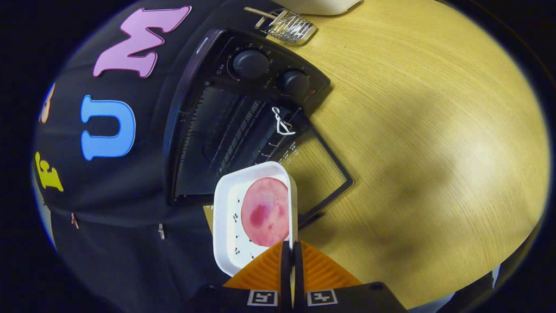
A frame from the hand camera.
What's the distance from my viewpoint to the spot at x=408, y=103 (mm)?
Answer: Approx. 169 millimetres
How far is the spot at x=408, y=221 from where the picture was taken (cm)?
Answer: Approx. 16 centimetres
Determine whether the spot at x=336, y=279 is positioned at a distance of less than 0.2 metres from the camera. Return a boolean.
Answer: True
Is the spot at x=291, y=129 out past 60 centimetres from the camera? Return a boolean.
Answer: False
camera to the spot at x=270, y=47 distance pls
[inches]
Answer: Approx. 6 inches
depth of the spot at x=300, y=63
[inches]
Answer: Approx. 8 inches
